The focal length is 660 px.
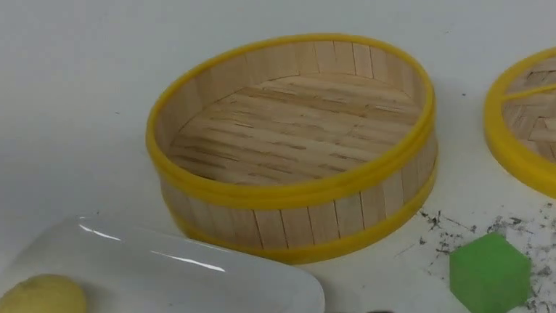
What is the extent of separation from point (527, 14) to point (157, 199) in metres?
0.43

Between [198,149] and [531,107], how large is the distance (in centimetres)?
26.5

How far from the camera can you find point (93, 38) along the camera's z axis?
82.1 cm

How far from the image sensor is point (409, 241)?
1.461 feet

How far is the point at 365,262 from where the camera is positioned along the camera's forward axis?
43.8cm

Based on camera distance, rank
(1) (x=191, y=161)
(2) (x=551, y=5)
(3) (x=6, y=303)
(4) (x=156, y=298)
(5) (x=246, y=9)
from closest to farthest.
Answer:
(3) (x=6, y=303), (4) (x=156, y=298), (1) (x=191, y=161), (2) (x=551, y=5), (5) (x=246, y=9)

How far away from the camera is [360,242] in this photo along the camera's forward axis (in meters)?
0.45

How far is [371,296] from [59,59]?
0.52 meters

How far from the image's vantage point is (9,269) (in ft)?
1.63

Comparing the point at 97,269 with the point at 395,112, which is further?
the point at 395,112

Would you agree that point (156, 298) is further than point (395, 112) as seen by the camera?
No

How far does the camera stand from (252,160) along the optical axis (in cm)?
50.8

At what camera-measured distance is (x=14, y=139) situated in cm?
65.4

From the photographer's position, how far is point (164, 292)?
444 mm

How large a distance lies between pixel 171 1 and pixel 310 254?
20.80 inches

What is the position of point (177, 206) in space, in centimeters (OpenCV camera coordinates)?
(-7.1, 3.6, 47.4)

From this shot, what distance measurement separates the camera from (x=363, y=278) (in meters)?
0.43

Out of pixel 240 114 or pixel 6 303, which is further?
pixel 240 114

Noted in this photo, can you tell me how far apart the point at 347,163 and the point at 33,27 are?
56.3 cm

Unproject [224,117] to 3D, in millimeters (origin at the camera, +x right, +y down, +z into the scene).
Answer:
(-45, -33, 562)

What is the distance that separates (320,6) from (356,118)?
0.29m

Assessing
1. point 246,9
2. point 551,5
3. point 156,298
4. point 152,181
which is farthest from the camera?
point 246,9

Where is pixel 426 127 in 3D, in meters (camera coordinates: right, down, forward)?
(0.103, -0.020, 0.452)
